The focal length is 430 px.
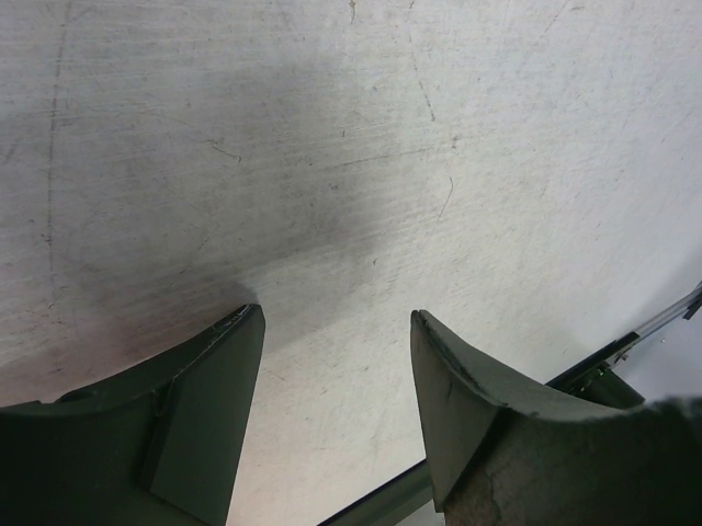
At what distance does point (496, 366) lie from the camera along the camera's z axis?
9.3cm

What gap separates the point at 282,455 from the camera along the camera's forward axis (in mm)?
231

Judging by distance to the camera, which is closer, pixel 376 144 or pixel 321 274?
pixel 376 144

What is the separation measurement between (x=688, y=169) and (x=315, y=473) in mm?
328

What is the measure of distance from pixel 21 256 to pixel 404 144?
110 millimetres

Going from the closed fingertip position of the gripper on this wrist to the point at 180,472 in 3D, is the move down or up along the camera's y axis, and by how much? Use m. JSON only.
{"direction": "down", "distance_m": 0.022}

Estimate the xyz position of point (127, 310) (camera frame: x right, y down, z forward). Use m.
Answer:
(-0.063, 0.012, 0.123)

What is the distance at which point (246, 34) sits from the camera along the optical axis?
0.095m

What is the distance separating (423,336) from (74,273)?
0.305ft

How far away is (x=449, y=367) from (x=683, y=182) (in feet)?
1.062

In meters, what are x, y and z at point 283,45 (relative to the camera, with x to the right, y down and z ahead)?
(-0.015, -0.053, 0.101)

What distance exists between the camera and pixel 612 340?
51.6 cm

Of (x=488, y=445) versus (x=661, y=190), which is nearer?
(x=488, y=445)

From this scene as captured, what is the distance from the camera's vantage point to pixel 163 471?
2.94 inches

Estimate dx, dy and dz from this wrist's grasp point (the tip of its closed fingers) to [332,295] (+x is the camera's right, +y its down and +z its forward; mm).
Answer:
(-1, -6, 20)

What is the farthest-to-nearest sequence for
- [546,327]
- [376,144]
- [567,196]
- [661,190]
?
[546,327]
[661,190]
[567,196]
[376,144]

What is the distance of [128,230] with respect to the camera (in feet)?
0.356

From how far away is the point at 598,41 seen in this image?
16.1cm

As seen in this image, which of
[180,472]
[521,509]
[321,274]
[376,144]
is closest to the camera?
[521,509]

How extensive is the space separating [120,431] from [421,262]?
14.6 centimetres

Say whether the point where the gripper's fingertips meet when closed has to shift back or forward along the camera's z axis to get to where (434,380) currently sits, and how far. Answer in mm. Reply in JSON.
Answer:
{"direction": "back", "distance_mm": 44}

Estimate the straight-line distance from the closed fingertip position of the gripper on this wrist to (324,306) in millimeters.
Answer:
22

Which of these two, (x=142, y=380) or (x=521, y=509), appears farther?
(x=142, y=380)

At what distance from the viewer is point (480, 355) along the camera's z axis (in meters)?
0.098

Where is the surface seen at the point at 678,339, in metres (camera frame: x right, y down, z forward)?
(0.565, 0.122, 0.730)

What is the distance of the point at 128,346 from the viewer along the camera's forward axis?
131 mm
